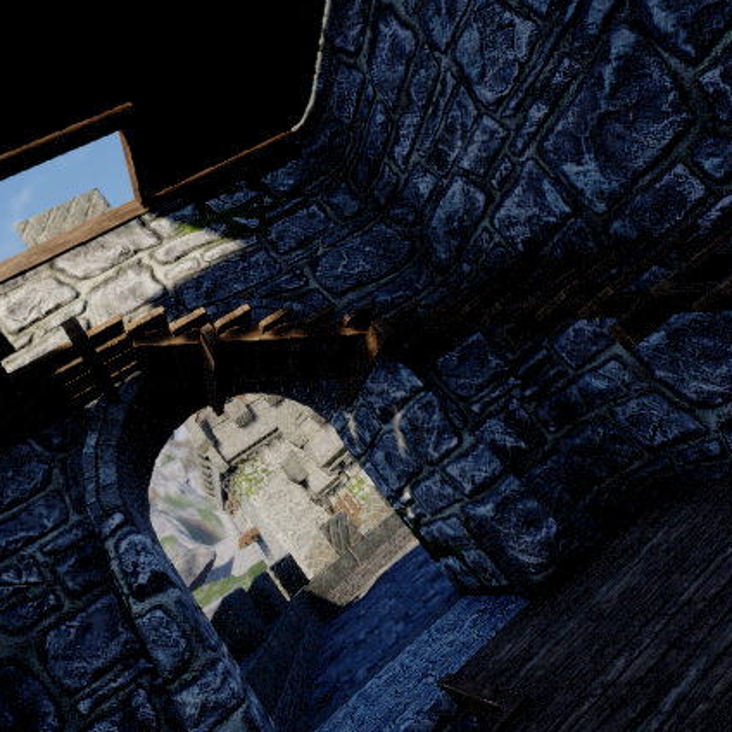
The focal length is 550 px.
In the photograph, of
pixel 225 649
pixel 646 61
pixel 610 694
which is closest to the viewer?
pixel 610 694

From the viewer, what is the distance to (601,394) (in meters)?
5.87

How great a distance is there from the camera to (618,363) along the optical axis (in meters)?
5.50

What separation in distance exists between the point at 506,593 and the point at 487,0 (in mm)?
5601

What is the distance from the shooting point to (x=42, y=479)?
4842mm

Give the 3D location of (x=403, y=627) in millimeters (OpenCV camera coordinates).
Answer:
(532, 3984, 8327)

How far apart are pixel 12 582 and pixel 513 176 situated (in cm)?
576

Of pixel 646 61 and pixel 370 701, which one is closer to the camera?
pixel 646 61

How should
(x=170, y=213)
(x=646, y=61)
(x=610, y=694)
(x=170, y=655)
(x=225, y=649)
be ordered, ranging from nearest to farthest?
(x=610, y=694) → (x=646, y=61) → (x=170, y=655) → (x=225, y=649) → (x=170, y=213)

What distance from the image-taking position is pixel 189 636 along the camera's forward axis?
4.41 metres

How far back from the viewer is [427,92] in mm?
5531

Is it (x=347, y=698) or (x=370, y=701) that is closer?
(x=370, y=701)

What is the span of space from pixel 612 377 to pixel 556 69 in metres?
2.78

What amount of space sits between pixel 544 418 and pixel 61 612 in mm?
5157

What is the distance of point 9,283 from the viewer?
5541 millimetres

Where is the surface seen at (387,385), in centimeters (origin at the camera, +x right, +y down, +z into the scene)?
(20, 22, 584)

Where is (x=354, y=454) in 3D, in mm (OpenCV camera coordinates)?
(-187, 1252, 7674)

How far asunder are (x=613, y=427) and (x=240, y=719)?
4.50 m

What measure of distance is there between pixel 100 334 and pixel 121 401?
104 centimetres

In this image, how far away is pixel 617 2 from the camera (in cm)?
395

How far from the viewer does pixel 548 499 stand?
19.0 ft

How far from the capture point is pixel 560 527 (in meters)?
5.57

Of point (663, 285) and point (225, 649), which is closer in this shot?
point (663, 285)
